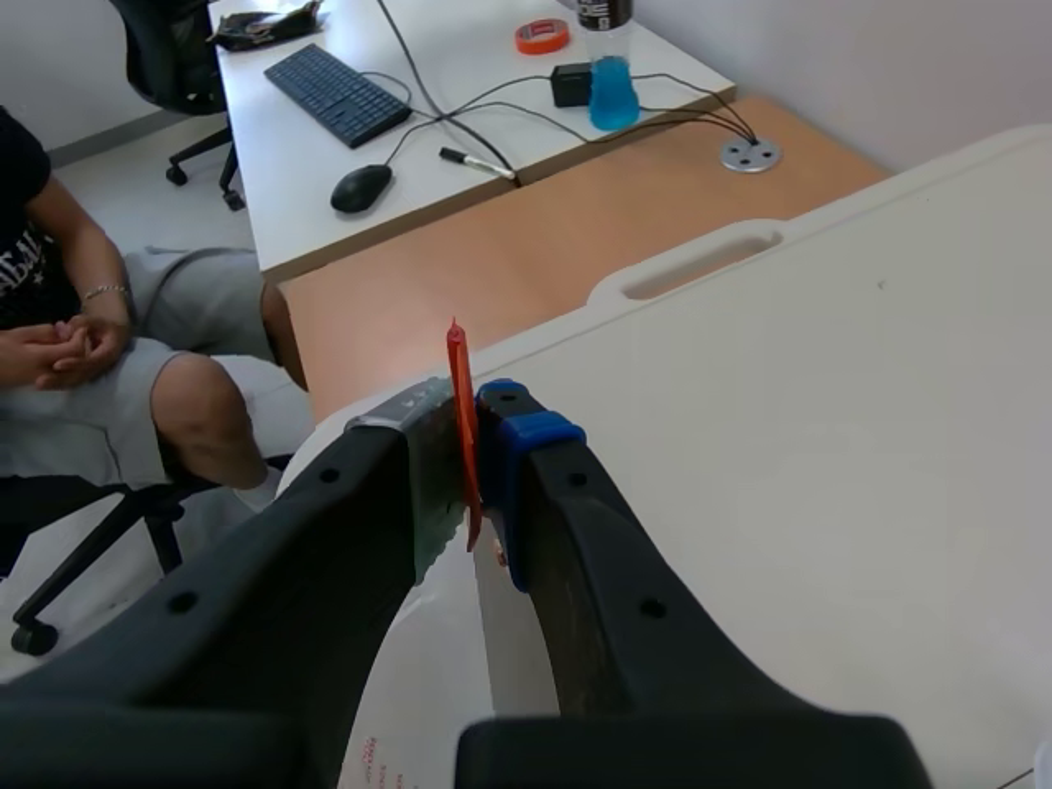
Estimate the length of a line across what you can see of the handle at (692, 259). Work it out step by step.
True span ≈ 13.0 cm
Opposite edges: (587, 303), (785, 222)
Span in the image = √((785 − 587)² + (303 − 222)²) = 214 px
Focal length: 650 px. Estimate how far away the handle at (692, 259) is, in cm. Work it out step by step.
Depth = focal length × true span ÷ span in the image = 650 × 13.0 ÷ 214 = 39.5 cm
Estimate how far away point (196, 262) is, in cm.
104.4
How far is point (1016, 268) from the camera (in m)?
0.333
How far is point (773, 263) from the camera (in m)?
0.363
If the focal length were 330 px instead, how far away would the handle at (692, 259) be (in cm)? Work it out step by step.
Depth = focal length × true span ÷ span in the image = 330 × 13.0 ÷ 214 = 20.0 cm
